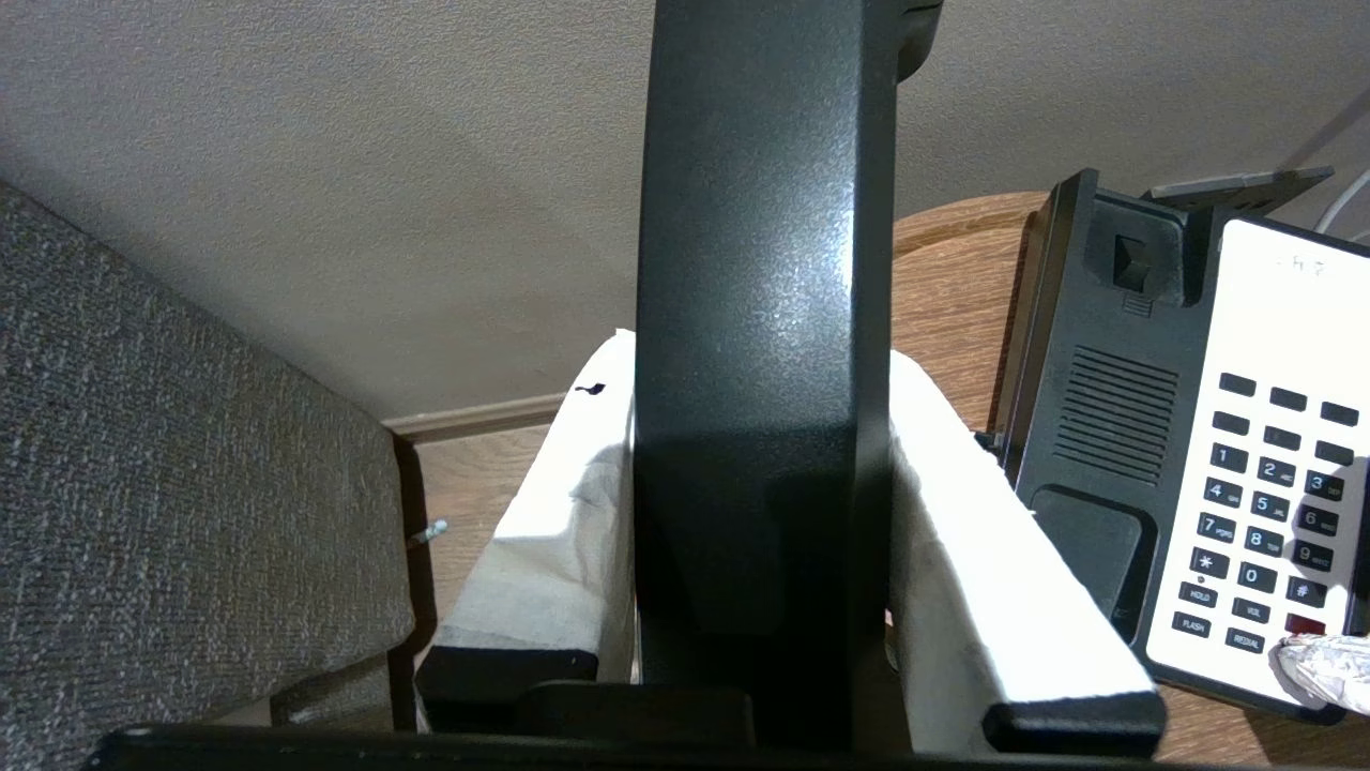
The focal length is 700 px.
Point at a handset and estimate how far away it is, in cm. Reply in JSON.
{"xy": [766, 320], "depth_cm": 9.0}
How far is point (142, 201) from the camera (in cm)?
39.2
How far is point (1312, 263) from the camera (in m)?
0.307
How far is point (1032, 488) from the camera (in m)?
0.289
